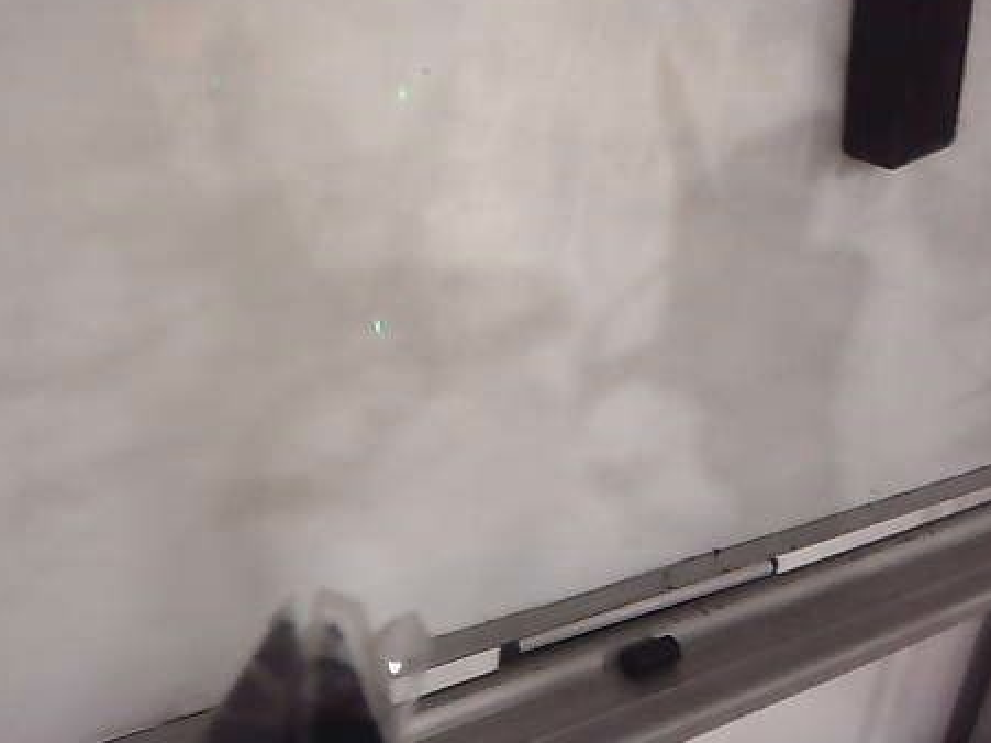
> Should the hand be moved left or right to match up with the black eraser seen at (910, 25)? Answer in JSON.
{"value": "right"}
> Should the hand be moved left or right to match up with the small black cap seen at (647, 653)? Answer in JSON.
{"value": "right"}
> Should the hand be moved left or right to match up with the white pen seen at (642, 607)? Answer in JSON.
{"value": "right"}
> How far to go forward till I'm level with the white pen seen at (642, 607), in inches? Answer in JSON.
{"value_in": 10.4}
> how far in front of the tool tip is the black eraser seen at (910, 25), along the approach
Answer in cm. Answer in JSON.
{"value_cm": 30.3}
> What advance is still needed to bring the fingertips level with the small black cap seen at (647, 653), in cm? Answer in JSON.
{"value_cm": 23.9}
